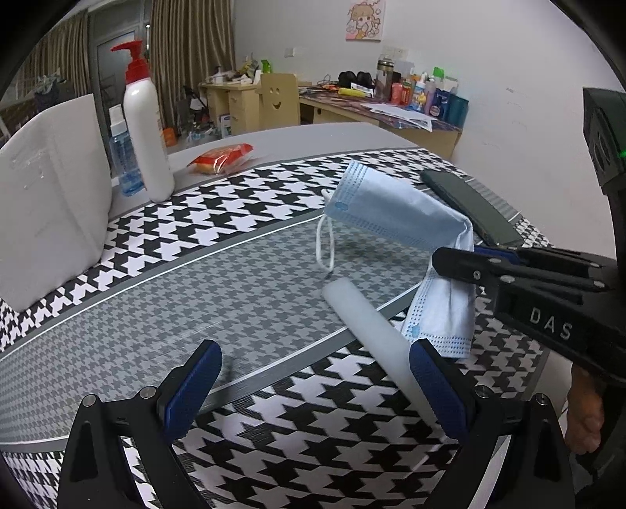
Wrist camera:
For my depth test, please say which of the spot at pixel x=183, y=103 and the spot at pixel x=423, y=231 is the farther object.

spot at pixel x=183, y=103

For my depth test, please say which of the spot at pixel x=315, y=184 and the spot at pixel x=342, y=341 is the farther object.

spot at pixel x=315, y=184

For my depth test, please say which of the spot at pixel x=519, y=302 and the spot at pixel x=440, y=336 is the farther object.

spot at pixel x=440, y=336

